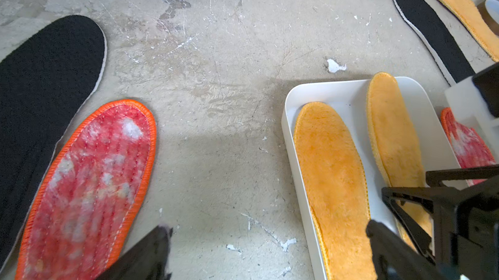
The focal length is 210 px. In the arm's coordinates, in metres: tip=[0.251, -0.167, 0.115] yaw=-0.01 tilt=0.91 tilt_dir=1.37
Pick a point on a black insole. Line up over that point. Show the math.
Black insole: pixel (42, 82)
Going straight down, the gripper lands at: (245, 227)
Offset right in the picture ≈ -0.194 m
Offset up in the picture ≈ 0.114 m
Picture right, in the arm's axes = (cos(yaw), sin(yaw)) = (cos(-0.01), sin(-0.01)) = (1.000, -0.010)
Picture up, in the arm's axes = (-sin(yaw), cos(yaw)) = (0.010, 1.000)
Move = offset right × picture right + offset up × picture up = -0.194 × (1.000, -0.010) + 0.114 × (0.010, 1.000) = (-0.193, 0.116) m
Goal = tip + move = (0.251, -0.167) + (-0.193, 0.116) = (0.058, -0.051) m
Length of the move = √((-0.193)² + 0.116²) = 0.225 m
Lined up already (within 0.02 m)? 0.225 ≥ 0.02, so no
